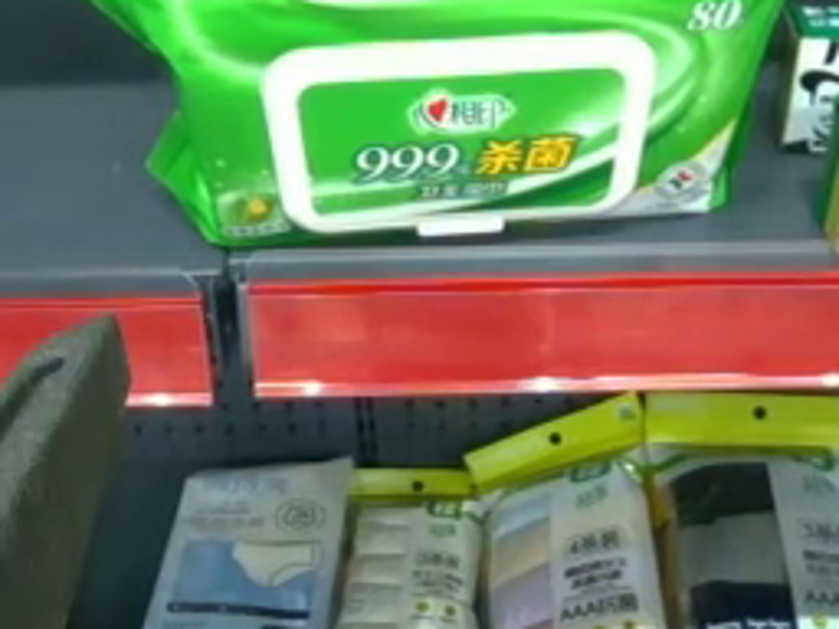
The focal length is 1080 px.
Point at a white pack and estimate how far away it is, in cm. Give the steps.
Pixel: (408, 588)
Edge pixels: (342, 584), (476, 584)
Apparent size = 476 - 342 = 134 px
True size ≈ 9.0 cm
Depth = focal length × true size / apparent size = 1080 × 9.0 / 134 = 72.5 cm
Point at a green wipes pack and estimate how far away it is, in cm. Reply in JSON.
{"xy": [467, 60], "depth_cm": 29.7}
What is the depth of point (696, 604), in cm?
64.6
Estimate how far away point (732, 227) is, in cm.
36.0
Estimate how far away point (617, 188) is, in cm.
34.1
